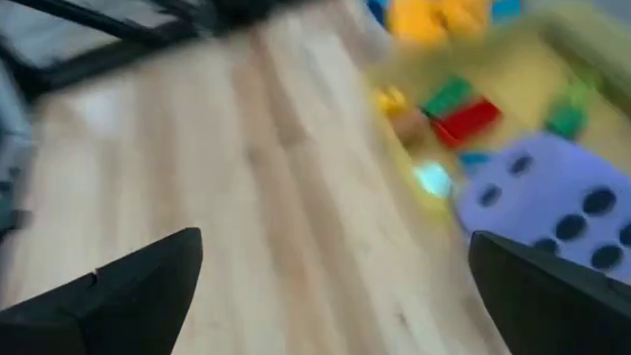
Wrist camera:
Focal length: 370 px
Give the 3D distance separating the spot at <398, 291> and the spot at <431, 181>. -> roughly 110 millimeters
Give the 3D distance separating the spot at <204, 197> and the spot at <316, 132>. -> roughly 146 millimeters
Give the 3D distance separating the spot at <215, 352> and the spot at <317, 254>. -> roughly 125 millimeters
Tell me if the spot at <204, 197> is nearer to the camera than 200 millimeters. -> no
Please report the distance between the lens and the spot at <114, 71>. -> roughly 554 millimeters
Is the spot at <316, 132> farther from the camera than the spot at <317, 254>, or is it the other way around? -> the spot at <316, 132>
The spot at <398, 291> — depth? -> roughly 320 millimeters
